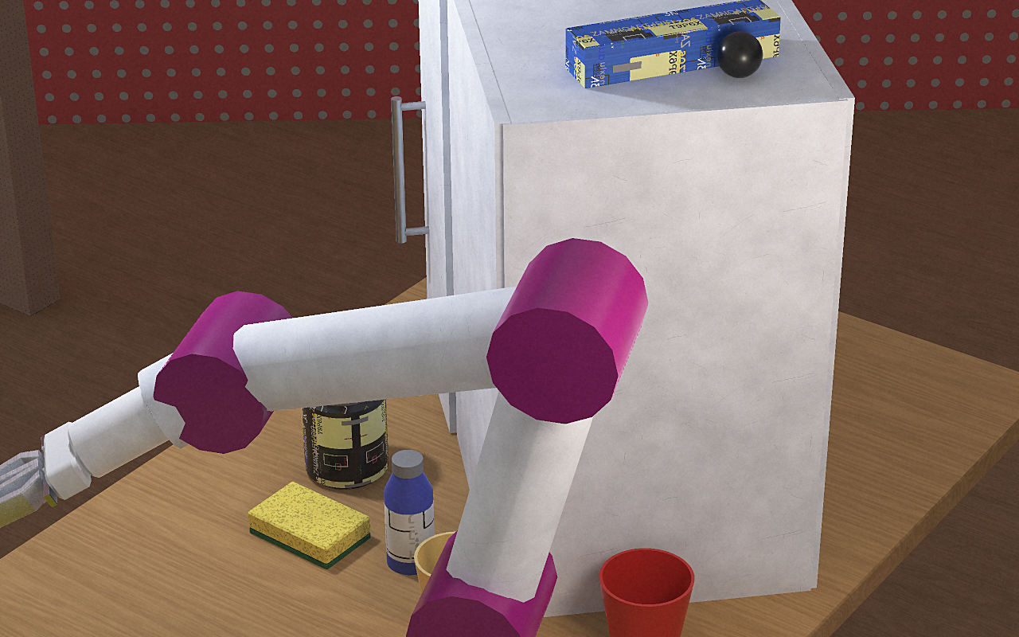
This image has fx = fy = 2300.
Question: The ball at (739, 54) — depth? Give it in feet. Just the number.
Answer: 6.4

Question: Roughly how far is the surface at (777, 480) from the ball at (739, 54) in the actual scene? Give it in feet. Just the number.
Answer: 1.4

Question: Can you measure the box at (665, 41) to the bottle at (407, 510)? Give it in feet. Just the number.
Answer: 1.7

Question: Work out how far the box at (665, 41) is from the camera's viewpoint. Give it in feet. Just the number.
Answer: 6.5

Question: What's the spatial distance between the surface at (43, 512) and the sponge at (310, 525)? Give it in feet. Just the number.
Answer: 5.6

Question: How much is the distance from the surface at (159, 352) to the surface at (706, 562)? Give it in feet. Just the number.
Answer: 7.5

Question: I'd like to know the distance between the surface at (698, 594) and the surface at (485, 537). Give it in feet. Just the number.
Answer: 1.5

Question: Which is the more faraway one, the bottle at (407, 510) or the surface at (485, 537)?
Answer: bottle at (407, 510)

